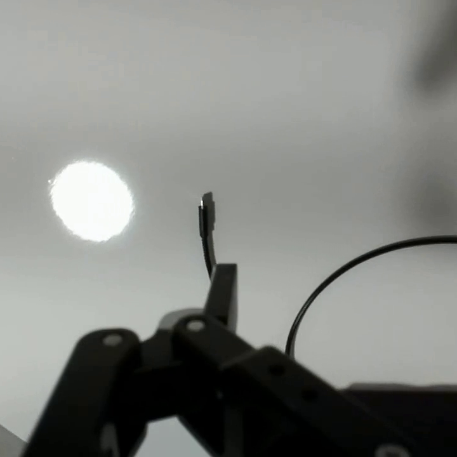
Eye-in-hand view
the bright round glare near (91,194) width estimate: 5.3 cm
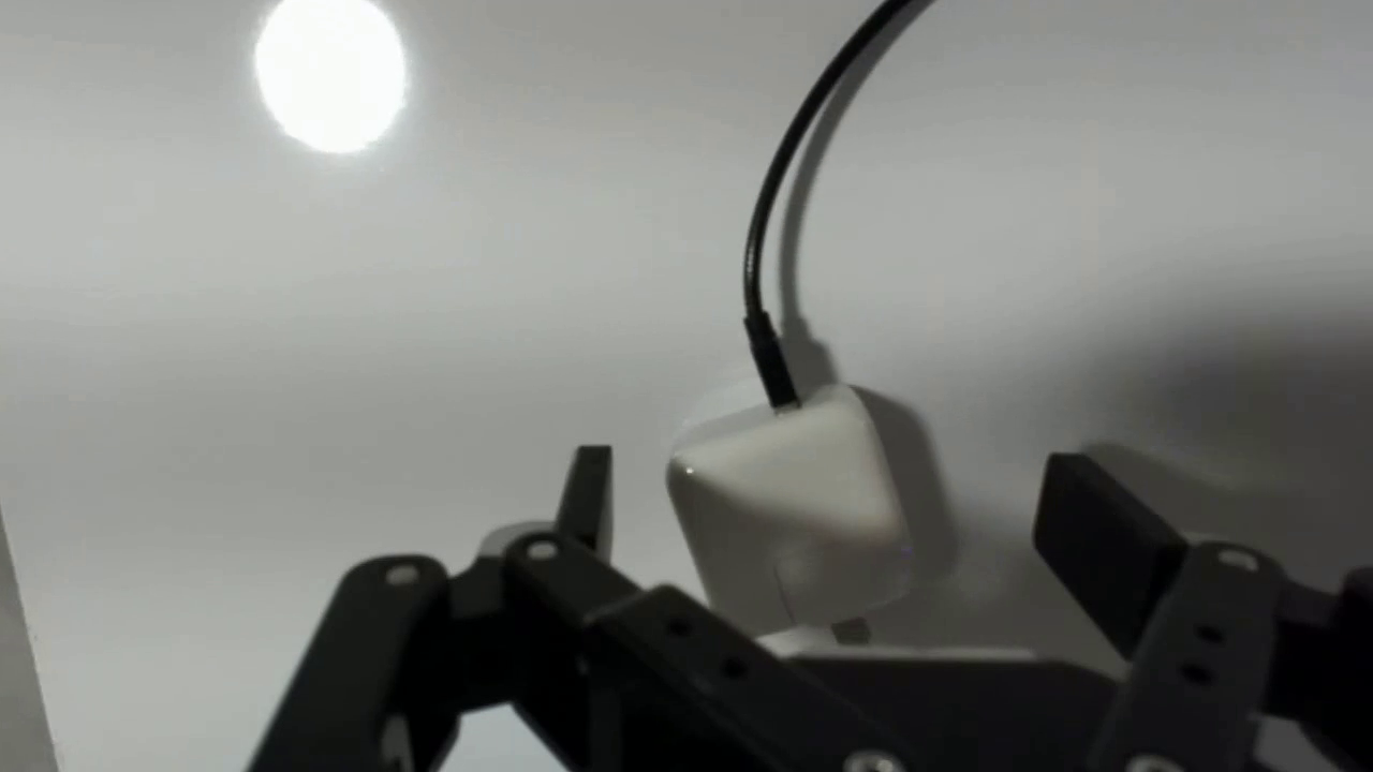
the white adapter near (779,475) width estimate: 4.6 cm
